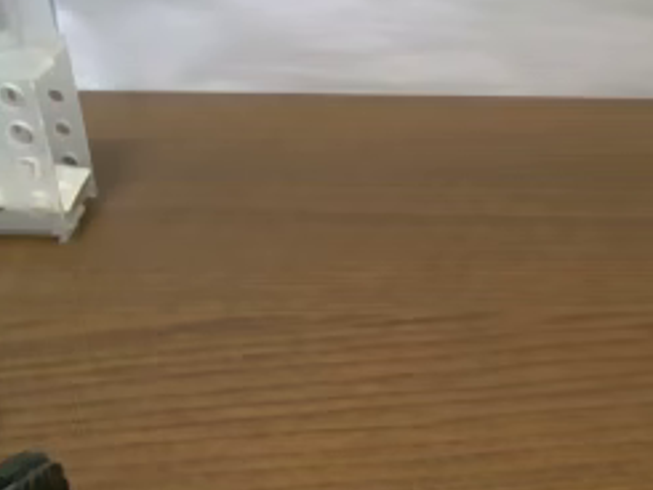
what's the gap in depth from point <153, 230> to point <563, 38>
Use centimetres. Roughly is fine.
Answer:
11 centimetres
what's the gap in depth from point <238, 454> to point <425, 179>
Use centimetres. Roughly is fine.
Answer:
18 centimetres
what's the gap in depth from point <382, 347> to point <155, 129>
Use centimetres. Roughly is fine.
Answer:
20 centimetres
distance from camera to point <603, 110> (centimetres)? Roughly is fine.
Answer:
60 centimetres
What is the distance between point <155, 129> and point <425, 179>, measured point to point (centimetres)? Roughly is fine.
Answer:
18 centimetres
distance from point <603, 110> to point <238, 454> (centimetres)? Roughly is fine.
Answer:
39 centimetres
So how far is point <382, 347> from point <563, 38> (centimetres)? Roughly is fine.
Answer:
32 centimetres
